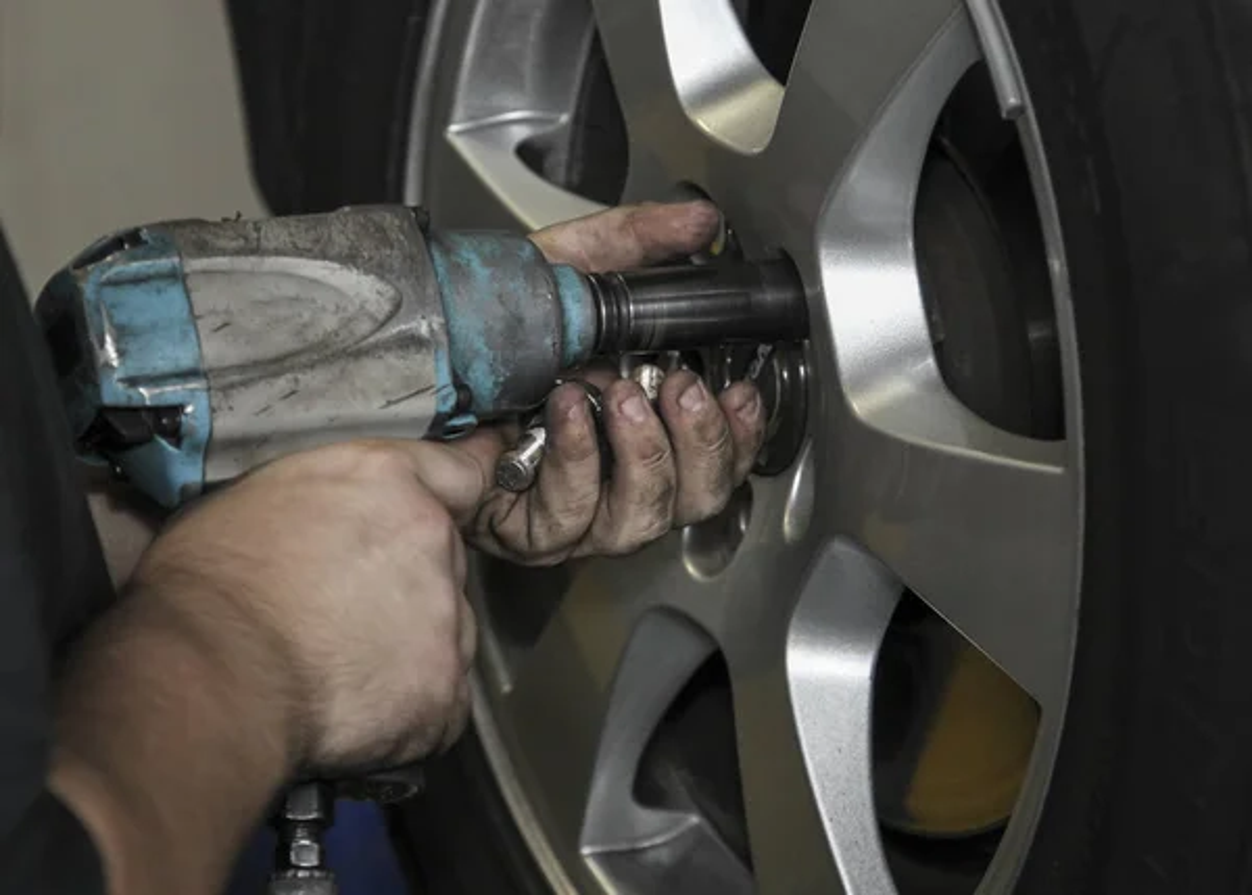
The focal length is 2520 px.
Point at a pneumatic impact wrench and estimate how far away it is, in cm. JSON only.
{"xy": [349, 351], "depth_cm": 80.7}
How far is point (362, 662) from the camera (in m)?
0.784
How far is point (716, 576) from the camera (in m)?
0.948
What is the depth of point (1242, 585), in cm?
70.3
